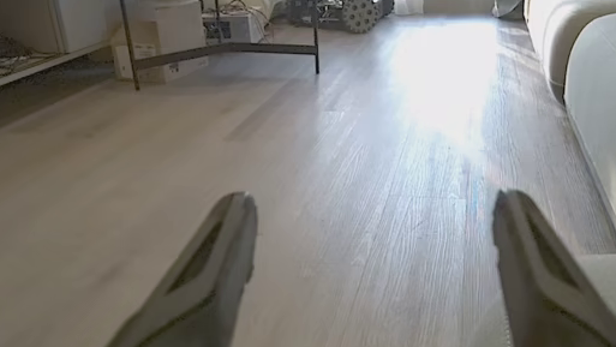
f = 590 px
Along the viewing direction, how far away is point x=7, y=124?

2.09 m

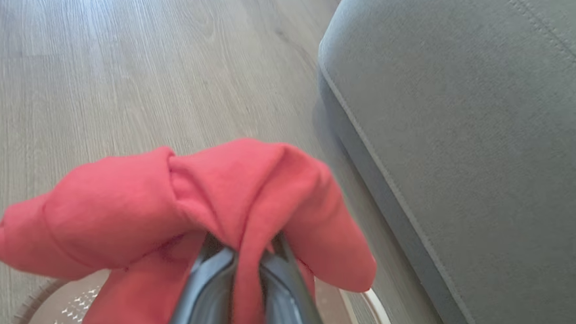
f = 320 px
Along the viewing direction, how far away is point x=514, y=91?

0.31 m

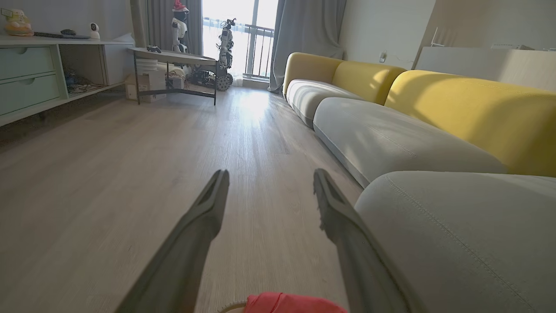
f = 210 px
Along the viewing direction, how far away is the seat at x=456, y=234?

0.40 m

